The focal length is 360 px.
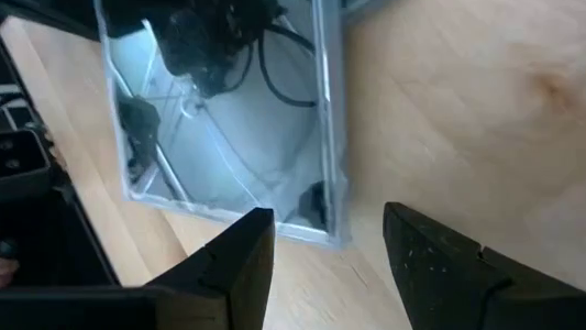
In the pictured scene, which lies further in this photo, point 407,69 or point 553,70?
point 407,69

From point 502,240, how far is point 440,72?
0.156 feet

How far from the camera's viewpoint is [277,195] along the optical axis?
13.3cm

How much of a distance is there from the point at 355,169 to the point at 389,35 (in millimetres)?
43

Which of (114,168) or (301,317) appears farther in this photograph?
(114,168)

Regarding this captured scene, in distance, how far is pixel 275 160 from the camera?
0.131 metres

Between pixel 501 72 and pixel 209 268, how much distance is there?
0.081 meters

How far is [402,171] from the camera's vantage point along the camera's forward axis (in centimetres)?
10.7

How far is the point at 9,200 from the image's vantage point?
10.34 inches

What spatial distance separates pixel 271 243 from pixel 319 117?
0.144 feet

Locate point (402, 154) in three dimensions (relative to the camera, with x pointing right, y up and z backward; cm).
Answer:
(3.3, 0.3, -10.6)

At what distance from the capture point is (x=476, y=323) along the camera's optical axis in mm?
61

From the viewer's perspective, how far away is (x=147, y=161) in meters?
0.180

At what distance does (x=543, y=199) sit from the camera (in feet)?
0.281

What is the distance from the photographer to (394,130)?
106 mm

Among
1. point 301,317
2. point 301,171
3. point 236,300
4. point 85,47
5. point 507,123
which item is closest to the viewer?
point 236,300

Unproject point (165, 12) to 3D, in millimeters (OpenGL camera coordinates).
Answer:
(-53, 63, -147)

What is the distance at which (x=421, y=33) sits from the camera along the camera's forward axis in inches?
3.79

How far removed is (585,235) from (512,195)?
0.056 ft

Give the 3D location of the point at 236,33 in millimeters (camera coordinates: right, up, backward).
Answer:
(-20, 47, -128)

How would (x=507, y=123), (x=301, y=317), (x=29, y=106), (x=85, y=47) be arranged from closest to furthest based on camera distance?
(x=507, y=123)
(x=301, y=317)
(x=85, y=47)
(x=29, y=106)

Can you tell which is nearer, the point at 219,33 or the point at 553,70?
the point at 553,70
